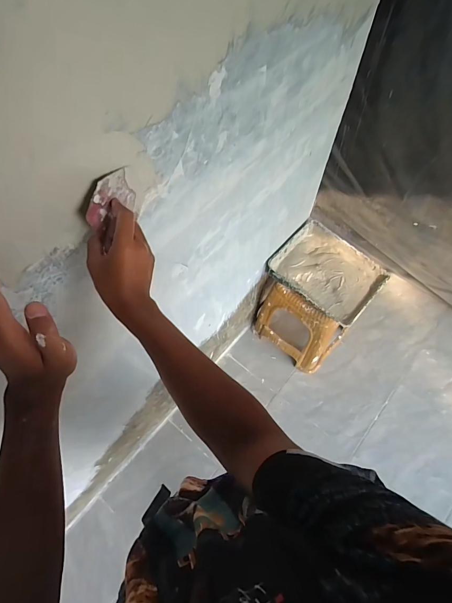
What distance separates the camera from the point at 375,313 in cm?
167.9

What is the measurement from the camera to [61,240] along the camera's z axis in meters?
0.416

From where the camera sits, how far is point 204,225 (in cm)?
67.2

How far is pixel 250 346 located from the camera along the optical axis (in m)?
1.544

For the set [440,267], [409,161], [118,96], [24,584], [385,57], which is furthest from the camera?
[440,267]

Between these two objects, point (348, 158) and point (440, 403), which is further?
point (440, 403)

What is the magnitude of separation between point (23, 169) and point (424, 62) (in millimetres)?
938

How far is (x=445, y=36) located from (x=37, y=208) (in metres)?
0.912

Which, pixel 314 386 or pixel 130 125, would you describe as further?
pixel 314 386

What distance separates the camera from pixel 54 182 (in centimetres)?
36.3

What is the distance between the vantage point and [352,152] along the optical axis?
3.854 ft

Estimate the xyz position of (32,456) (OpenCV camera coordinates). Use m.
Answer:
(-0.186, 0.149, 0.307)

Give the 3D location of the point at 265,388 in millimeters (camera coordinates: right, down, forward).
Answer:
(182, 401, 1476)

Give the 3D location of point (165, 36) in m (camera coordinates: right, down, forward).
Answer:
(-0.066, -0.290, 0.371)

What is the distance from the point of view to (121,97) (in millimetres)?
370

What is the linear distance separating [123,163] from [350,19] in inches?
21.60

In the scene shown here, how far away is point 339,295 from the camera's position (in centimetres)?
115.3

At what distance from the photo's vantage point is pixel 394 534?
7.98 inches

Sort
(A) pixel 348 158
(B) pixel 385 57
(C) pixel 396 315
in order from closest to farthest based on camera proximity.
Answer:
(B) pixel 385 57
(A) pixel 348 158
(C) pixel 396 315

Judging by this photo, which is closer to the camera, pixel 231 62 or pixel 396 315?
pixel 231 62

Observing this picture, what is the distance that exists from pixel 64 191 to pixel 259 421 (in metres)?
0.345

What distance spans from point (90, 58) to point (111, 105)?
1.89 inches

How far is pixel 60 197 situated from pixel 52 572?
15.20 inches
